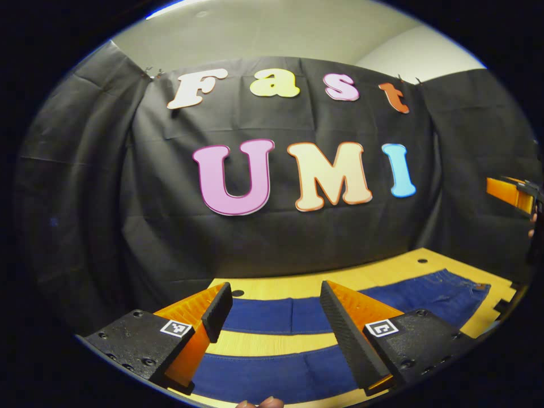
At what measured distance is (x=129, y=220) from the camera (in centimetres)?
68.6

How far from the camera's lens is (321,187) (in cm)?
69.6

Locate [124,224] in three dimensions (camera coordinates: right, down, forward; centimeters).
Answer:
(-74.5, 10.9, 68.4)

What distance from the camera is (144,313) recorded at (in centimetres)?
6.5

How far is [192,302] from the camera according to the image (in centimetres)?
10.0

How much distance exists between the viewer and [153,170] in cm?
67.2

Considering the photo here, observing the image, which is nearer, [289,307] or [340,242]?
[289,307]

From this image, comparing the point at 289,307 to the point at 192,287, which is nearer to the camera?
the point at 289,307

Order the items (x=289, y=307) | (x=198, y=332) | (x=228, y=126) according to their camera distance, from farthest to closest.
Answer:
(x=228, y=126) > (x=289, y=307) > (x=198, y=332)

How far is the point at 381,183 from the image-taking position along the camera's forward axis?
71.0 centimetres

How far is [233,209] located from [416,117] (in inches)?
45.67

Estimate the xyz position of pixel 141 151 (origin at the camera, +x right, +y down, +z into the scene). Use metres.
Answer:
(-0.620, -0.287, 0.662)

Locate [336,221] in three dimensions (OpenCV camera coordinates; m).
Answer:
(0.268, 0.081, 0.714)

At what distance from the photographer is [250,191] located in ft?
2.244

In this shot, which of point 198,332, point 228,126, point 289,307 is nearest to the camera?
point 198,332

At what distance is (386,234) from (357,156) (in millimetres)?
442

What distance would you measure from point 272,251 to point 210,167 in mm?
460

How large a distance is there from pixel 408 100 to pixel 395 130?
0.352 m

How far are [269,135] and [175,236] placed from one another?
628 millimetres

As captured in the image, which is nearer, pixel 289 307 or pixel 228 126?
pixel 289 307

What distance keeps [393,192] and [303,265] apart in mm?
571

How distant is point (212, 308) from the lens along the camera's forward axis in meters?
0.097

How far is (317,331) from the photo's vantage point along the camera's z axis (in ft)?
1.153
